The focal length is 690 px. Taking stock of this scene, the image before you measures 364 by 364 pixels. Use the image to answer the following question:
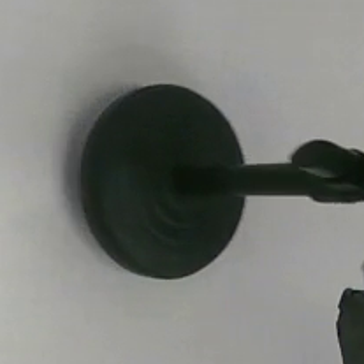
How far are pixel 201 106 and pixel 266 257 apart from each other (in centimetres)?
12.4

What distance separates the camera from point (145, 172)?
0.387 metres

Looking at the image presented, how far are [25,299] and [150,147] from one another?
11.0 centimetres

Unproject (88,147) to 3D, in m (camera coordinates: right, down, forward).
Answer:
(-0.051, -0.019, 0.377)

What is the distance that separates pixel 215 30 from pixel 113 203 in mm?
150

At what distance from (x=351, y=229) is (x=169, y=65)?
20.1cm

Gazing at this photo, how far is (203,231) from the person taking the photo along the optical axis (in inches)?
16.08

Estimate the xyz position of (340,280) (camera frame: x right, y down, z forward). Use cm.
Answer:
(11.9, 7.5, 52.6)

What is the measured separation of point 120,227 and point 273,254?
0.483ft

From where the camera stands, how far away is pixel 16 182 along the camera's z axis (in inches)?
14.55

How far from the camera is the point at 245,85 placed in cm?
47.3

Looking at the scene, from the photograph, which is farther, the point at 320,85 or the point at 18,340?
the point at 320,85

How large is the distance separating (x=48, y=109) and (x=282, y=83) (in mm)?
184

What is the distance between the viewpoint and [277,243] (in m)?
0.487

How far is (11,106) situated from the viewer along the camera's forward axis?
0.369m

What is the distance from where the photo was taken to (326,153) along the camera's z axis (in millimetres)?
298

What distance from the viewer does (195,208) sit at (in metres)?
0.404

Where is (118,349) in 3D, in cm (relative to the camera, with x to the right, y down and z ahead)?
(-3.8, 9.9, 40.4)

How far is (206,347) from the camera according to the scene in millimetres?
445
